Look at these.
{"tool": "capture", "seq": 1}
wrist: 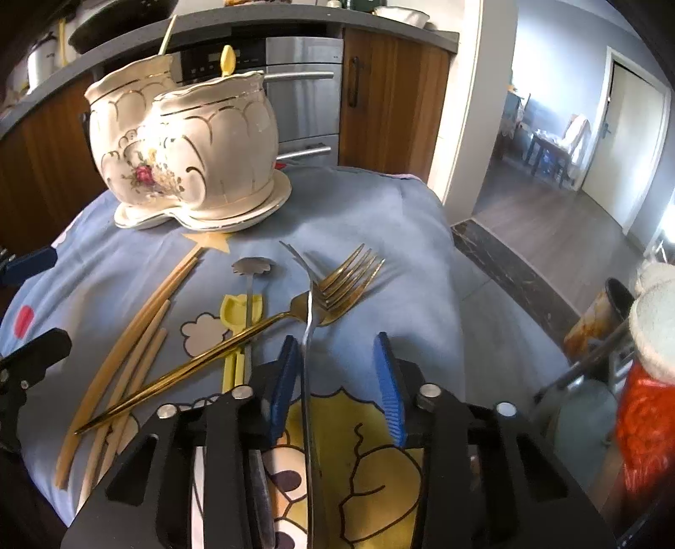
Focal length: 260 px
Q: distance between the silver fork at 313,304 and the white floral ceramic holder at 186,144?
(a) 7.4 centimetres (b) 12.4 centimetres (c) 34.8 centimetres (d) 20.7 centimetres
(b)
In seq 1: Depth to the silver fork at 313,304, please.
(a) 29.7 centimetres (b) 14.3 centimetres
(b)
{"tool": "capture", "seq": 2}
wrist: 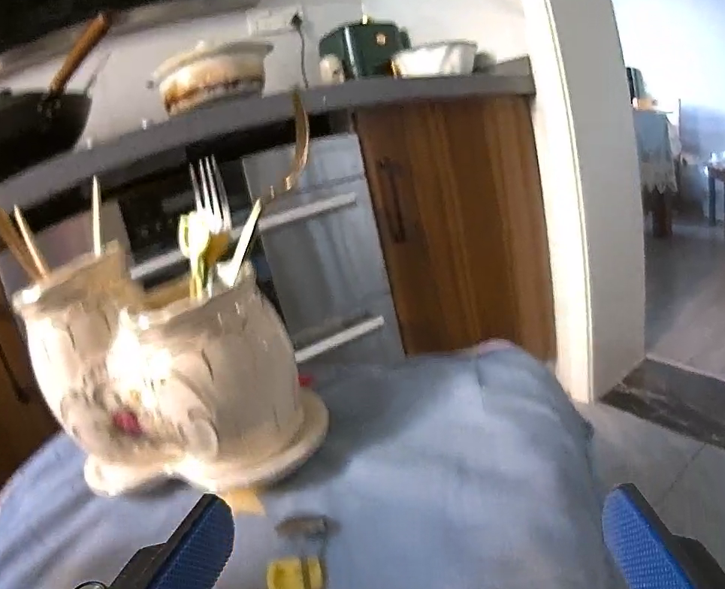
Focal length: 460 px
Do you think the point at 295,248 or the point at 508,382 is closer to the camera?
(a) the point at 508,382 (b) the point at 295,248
(a)
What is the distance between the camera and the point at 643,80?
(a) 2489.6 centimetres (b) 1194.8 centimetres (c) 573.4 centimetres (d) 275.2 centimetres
(d)
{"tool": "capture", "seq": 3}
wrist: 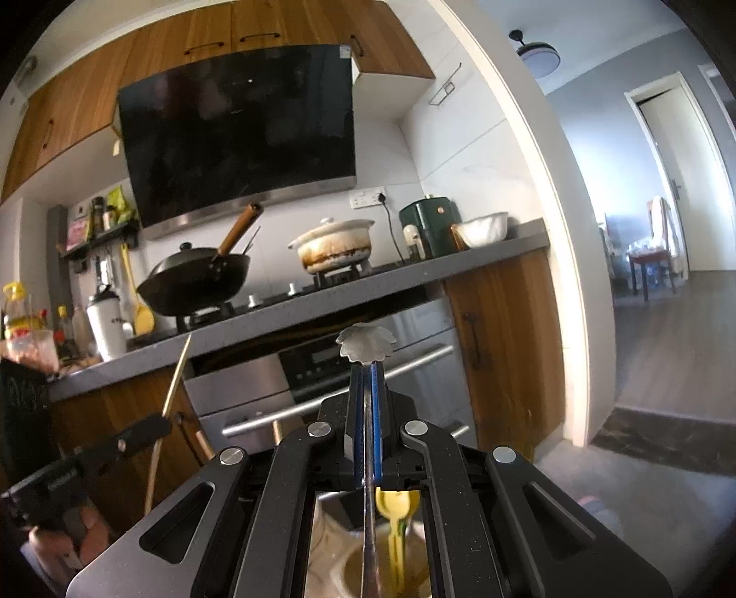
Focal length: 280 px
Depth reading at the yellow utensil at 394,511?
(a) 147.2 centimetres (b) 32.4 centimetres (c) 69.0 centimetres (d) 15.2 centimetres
(d)
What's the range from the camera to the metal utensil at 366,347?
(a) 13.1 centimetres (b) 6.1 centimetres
(a)
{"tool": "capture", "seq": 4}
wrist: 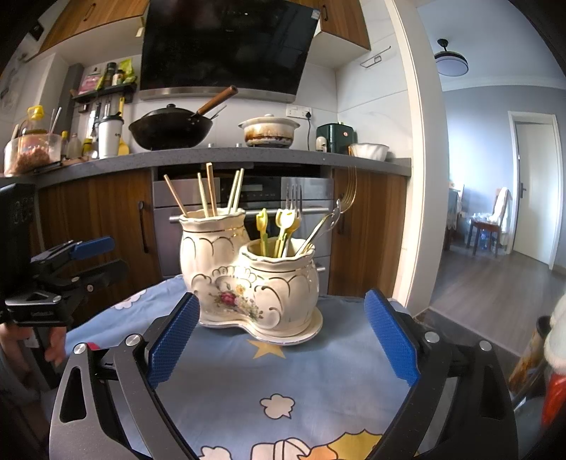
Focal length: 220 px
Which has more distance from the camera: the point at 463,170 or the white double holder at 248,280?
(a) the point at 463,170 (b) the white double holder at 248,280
(a)
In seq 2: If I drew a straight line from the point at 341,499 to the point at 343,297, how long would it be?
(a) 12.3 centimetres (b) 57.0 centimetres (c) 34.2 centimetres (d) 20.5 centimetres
(b)
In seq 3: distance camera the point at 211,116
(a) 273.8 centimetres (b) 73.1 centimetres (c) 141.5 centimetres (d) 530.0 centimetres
(b)
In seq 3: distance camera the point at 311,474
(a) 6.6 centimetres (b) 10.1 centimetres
(a)
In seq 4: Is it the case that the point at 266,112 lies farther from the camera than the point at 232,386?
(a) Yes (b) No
(a)
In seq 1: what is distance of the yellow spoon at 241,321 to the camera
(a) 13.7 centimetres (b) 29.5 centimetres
(a)
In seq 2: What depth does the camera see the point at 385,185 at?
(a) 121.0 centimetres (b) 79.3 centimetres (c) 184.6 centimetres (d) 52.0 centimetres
(b)
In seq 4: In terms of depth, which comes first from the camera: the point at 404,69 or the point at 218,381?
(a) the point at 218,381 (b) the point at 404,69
(a)
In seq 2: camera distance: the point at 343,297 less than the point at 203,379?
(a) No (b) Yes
(a)
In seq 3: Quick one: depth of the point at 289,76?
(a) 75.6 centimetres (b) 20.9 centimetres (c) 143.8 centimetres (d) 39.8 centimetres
(a)
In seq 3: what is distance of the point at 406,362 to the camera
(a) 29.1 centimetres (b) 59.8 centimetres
(b)
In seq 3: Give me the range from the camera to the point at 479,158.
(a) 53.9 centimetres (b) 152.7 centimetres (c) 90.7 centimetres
(c)
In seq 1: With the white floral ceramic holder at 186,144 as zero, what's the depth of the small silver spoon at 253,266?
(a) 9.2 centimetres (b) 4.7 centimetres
(b)
